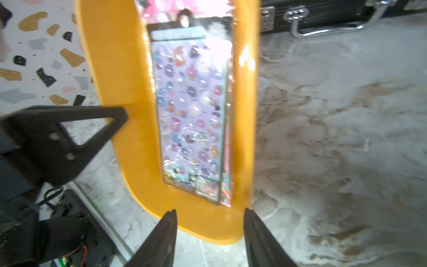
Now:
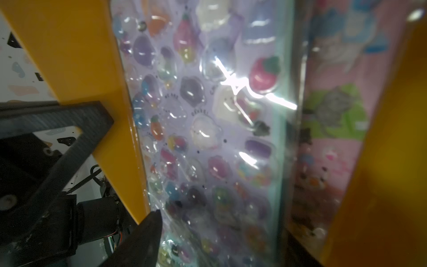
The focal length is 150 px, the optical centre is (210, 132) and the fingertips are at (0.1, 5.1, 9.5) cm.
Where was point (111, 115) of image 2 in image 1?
[128, 114]
